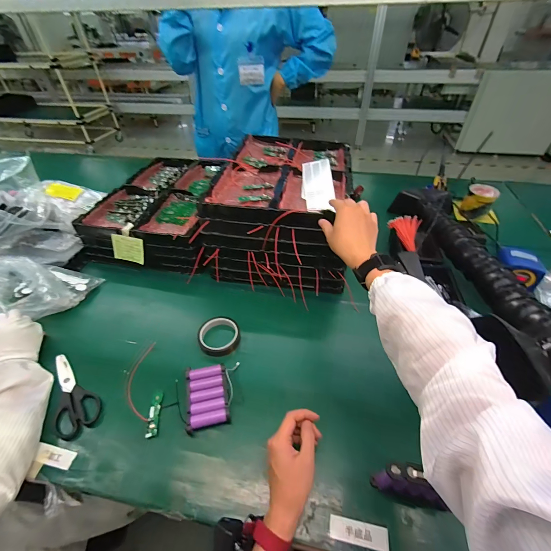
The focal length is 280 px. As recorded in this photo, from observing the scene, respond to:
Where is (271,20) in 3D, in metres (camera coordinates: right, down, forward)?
(-0.015, -0.918, 1.008)

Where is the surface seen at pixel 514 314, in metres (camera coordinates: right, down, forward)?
(0.474, 0.078, 0.555)

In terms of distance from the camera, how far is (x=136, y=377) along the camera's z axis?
0.58 meters

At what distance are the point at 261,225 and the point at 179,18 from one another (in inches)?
37.57

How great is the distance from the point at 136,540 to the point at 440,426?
1.24 metres

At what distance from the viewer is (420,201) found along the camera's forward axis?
964 millimetres

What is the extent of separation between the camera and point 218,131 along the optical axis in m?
1.28

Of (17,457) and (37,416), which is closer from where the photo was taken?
(17,457)

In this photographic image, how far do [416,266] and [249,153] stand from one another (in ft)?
2.17

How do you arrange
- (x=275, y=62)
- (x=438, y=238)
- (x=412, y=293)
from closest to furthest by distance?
(x=412, y=293)
(x=438, y=238)
(x=275, y=62)

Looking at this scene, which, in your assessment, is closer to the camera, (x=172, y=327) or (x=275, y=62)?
(x=172, y=327)

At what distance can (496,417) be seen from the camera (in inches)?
8.73

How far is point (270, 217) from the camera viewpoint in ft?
2.02

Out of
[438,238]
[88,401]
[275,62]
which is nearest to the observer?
[88,401]

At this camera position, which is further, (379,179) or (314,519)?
(379,179)

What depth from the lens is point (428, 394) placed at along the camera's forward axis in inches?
11.17

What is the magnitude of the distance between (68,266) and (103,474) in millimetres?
571

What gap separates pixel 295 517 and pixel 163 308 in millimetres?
539

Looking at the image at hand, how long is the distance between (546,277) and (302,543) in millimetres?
890

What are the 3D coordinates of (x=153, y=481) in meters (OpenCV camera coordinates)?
(-0.196, 0.329, 0.449)

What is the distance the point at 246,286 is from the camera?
2.569 feet

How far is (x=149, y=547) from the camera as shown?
98.4 centimetres

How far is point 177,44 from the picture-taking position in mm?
1029
